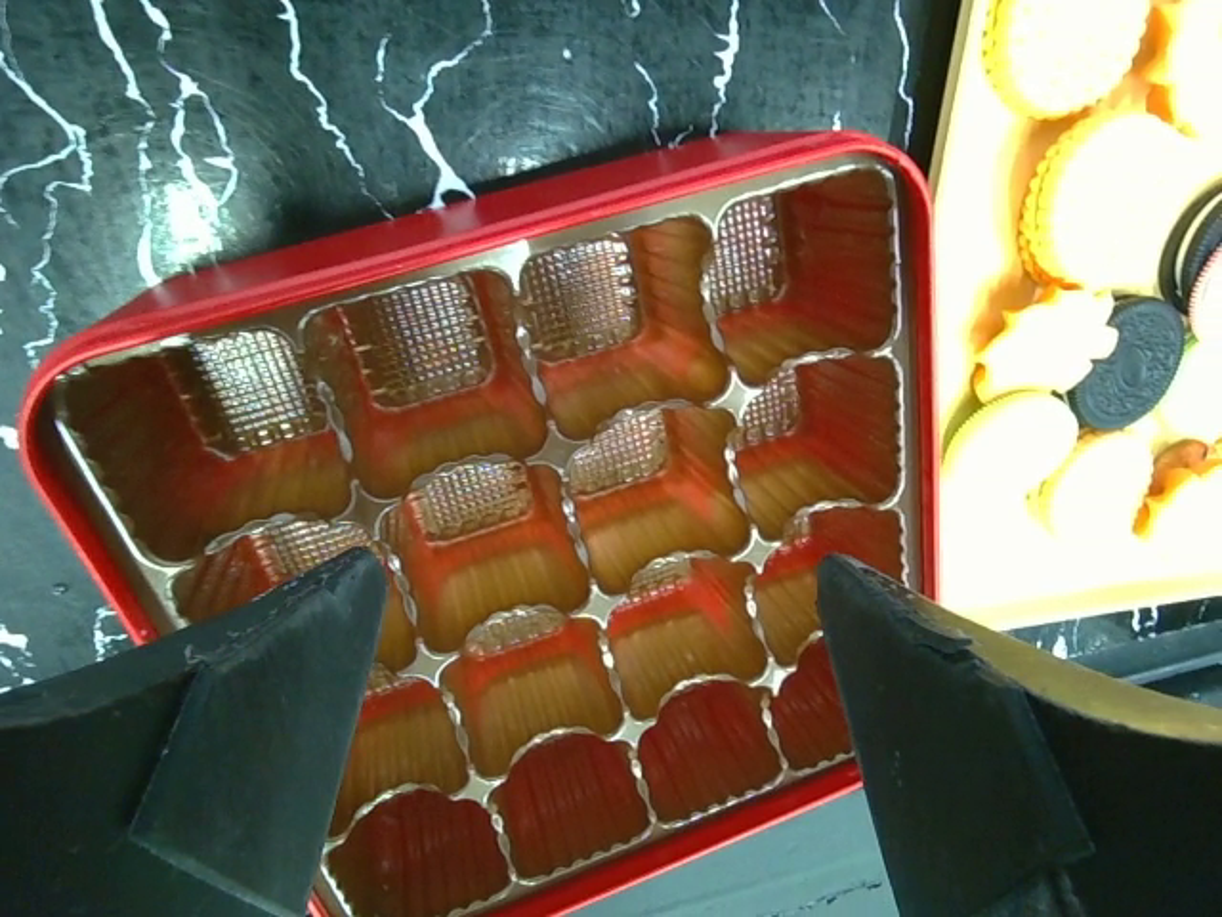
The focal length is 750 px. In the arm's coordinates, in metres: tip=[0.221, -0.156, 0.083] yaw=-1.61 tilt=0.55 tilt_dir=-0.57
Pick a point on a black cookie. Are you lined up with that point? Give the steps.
Black cookie: at (1127, 383)
Where the gripper would land: (566, 497)
Offset right in the picture ≈ 0.201 m
Offset up in the picture ≈ 0.006 m
Picture right, in the arm's axes = (cos(yaw), sin(yaw)) = (cos(-1.61), sin(-1.61)) = (-0.039, -0.999)
Picture up, in the arm's axes = (-sin(yaw), cos(yaw)) = (0.999, -0.039)
Move = offset right × picture right + offset up × picture up = 0.201 × (-0.039, -0.999) + 0.006 × (0.999, -0.039) = (-0.002, -0.201) m
New position = tip + move = (0.221, -0.156) + (-0.002, -0.201) = (0.219, -0.357) m
Length of the move = √((-0.002)² + (-0.201)²) = 0.201 m
Lined up (within 0.02 m)? 0.201 ≥ 0.02, so no
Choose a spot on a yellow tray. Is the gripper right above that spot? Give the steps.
Yellow tray: at (1003, 572)
Where the gripper would land: (566, 497)
Offset right in the picture ≈ 0.180 m
Offset up in the picture ≈ -0.071 m
Picture right, in the arm's axes = (cos(yaw), sin(yaw)) = (cos(-1.61), sin(-1.61)) = (-0.039, -0.999)
Picture up, in the arm's axes = (-sin(yaw), cos(yaw)) = (0.999, -0.039)
Move = offset right × picture right + offset up × picture up = 0.180 × (-0.039, -0.999) + (-0.071) × (0.999, -0.039) = (-0.078, -0.177) m
New position = tip + move = (0.221, -0.156) + (-0.078, -0.177) = (0.143, -0.333) m
Length of the move = √((-0.078)² + (-0.177)²) = 0.193 m
Lined up (within 0.02 m)? 0.193 ≥ 0.02, so no
